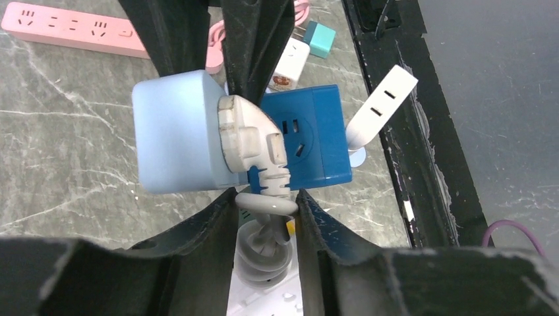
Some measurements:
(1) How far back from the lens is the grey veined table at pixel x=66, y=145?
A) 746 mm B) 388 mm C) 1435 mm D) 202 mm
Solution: B
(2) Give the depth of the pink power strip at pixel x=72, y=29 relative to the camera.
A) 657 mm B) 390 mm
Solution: B
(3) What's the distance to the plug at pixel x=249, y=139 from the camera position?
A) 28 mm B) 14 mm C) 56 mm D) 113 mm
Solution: D
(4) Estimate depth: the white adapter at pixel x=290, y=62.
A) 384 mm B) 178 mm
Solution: A
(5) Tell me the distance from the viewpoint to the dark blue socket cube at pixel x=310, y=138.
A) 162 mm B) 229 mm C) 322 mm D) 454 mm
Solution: A
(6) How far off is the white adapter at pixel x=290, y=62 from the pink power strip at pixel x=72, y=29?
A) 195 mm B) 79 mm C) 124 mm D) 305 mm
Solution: D
